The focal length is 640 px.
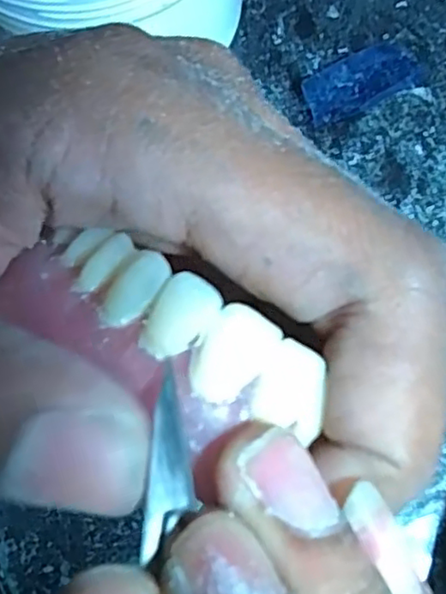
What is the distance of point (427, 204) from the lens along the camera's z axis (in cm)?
21.5

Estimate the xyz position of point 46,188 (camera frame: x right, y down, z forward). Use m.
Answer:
(-0.023, -0.014, 0.082)

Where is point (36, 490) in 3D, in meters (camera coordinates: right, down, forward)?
(-0.021, 0.022, 0.070)

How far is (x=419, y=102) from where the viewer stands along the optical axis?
22.5 cm

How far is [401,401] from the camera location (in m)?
0.08

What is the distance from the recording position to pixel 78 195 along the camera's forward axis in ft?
0.27

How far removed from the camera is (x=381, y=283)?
0.08m

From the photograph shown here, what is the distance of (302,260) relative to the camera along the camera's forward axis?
7.9cm

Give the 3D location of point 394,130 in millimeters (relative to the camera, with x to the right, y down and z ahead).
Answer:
(58, -56, 223)

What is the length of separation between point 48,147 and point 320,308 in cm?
4.0

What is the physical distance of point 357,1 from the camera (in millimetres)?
238

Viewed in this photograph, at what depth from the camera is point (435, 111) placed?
224mm

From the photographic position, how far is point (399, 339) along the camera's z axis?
0.08 m
